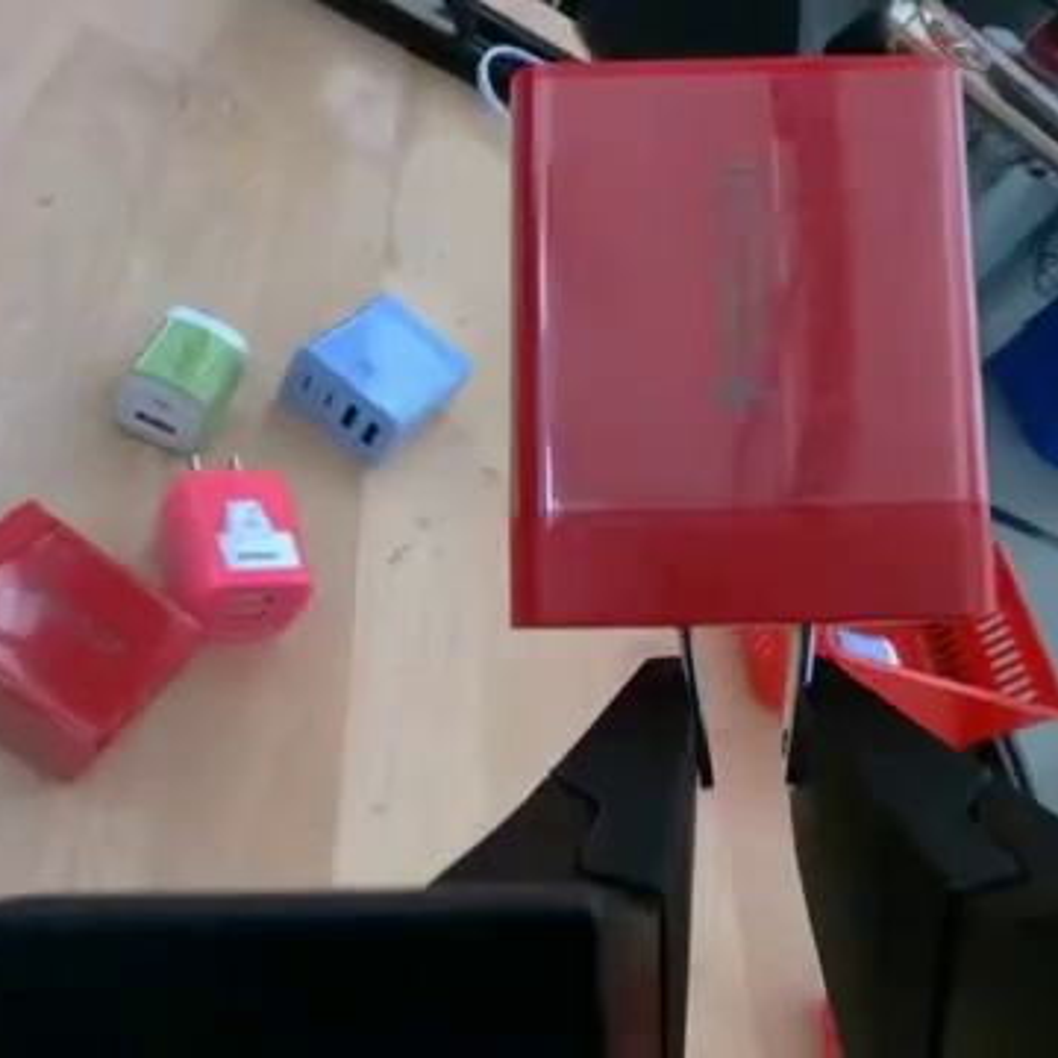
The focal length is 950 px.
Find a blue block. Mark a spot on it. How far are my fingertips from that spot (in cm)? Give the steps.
Where the fingertips would meet: at (736, 691), depth ~ 10.9 cm
Blue block: at (374, 377), depth ~ 33.2 cm
Forward = object depth - fingertip depth = 33.2 - 10.9 = 22.3 cm
Right of the fingertips ~ -10.5 cm
Down from the fingertips ~ -7.2 cm
Total distance = sqrt(forward**2 + right**2 + down**2) = sqrt(22.3**2 + (-10.5)**2 + (-7.2)**2) = 25.7 cm
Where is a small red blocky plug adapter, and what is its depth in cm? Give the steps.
Pixel: (236, 568)
Edges: (211, 471), (253, 639)
Apparent span = sqrt((253 - 211)**2 + (639 - 471)**2) = 173 px
Physical span ~ 4.9 cm
Distance = focal length * physical span / apparent span = 950 * 4.9 / 173 = 26.9 cm
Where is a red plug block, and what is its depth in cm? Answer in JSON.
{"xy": [39, 645], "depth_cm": 21.7}
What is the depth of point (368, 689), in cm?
28.9
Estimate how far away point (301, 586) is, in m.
0.263
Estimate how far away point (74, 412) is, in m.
0.286
